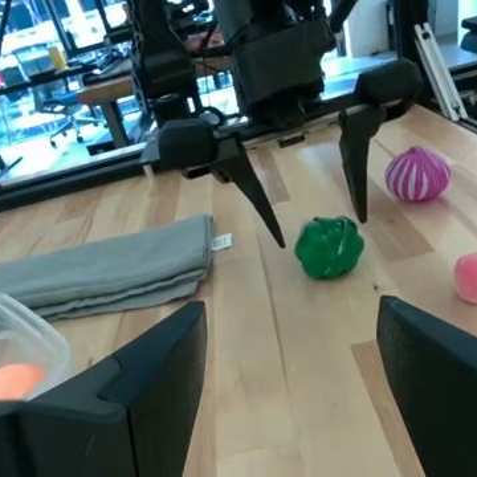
Does a 3 in opening suffice to grasp the pepper across its width? yes
Estimate the true distance between the pepper at <329, 245> and the orange ball at <11, 382>. about 8.5 in
Figure out whether the orange ball at <11, 382> or the grey cloth is nearer the camera. the orange ball
